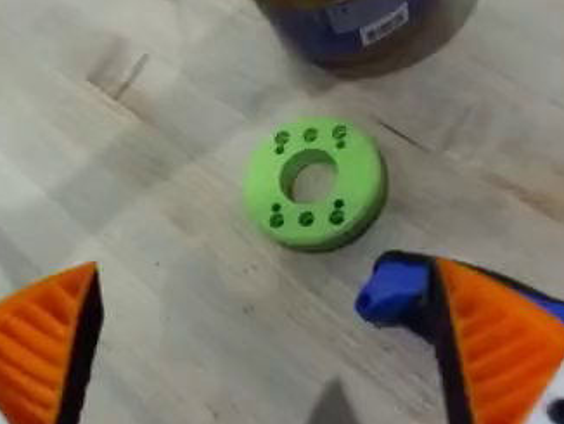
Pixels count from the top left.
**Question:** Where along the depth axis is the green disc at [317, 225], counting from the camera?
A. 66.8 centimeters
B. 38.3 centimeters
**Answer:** B. 38.3 centimeters

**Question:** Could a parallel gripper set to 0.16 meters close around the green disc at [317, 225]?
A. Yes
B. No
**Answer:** A. Yes

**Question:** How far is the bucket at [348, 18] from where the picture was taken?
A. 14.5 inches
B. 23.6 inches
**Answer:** A. 14.5 inches

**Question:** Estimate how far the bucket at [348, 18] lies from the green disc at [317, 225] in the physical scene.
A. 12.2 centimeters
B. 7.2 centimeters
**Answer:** A. 12.2 centimeters

